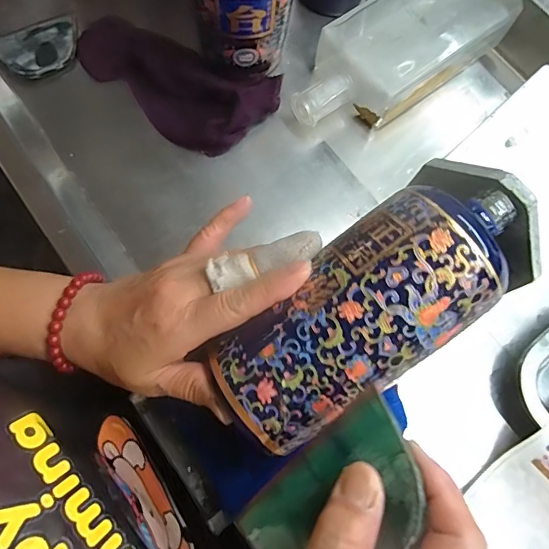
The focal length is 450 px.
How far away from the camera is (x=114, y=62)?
15.56 inches

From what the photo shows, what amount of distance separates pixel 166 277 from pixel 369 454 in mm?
144

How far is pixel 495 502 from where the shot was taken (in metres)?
0.329

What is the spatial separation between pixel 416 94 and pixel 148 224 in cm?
25.9

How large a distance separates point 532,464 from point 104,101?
0.447 metres

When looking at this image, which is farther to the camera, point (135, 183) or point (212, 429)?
point (135, 183)

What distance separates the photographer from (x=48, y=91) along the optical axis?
0.403m

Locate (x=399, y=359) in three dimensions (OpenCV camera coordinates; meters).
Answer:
(0.063, 0.043, 0.233)

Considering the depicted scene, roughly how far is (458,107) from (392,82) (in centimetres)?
10.4

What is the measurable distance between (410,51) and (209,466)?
359 mm

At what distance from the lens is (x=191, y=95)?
15.04 inches

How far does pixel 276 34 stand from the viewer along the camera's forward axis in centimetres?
36.3

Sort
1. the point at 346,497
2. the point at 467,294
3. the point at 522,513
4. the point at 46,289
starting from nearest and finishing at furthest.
the point at 346,497 < the point at 467,294 < the point at 46,289 < the point at 522,513

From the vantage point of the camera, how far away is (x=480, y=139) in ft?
1.182

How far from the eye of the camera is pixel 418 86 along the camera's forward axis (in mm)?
383

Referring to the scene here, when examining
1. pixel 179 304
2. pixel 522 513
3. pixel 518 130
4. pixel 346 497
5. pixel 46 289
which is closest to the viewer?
pixel 346 497

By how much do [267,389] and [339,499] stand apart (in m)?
0.061

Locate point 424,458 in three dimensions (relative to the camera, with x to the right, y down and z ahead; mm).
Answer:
(65, 79, 201)

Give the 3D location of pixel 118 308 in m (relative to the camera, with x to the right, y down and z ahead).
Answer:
(-0.092, 0.020, 0.268)

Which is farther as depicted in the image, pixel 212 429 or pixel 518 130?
pixel 518 130

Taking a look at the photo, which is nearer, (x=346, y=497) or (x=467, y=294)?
(x=346, y=497)

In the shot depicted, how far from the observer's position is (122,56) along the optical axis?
39.4cm

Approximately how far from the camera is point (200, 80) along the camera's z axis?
0.379 meters
